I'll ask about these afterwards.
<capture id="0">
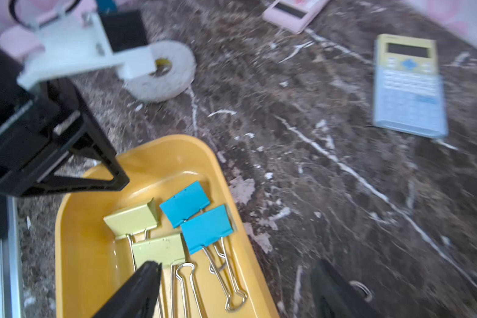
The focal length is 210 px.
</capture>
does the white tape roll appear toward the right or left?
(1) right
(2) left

(2) left

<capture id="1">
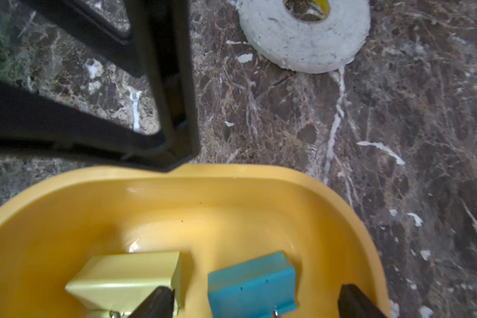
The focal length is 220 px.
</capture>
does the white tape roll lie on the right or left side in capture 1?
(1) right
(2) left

(1) right

